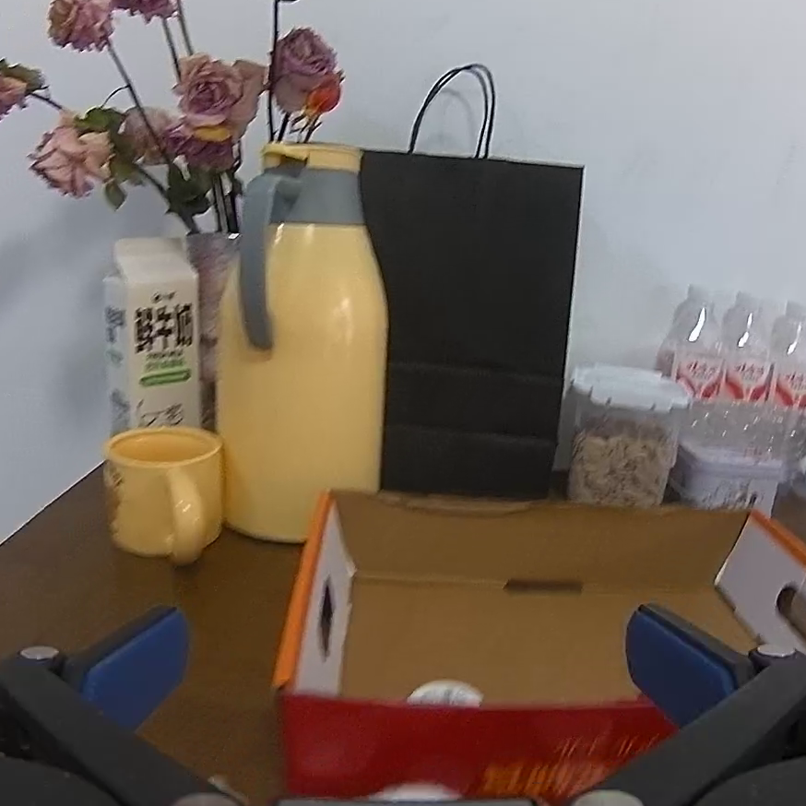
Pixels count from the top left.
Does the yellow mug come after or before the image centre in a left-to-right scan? Before
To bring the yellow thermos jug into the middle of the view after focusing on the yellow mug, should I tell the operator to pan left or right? Right
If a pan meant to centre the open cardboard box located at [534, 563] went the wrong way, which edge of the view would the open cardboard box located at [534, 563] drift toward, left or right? Right
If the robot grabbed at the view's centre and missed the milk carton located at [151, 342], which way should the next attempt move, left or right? Left
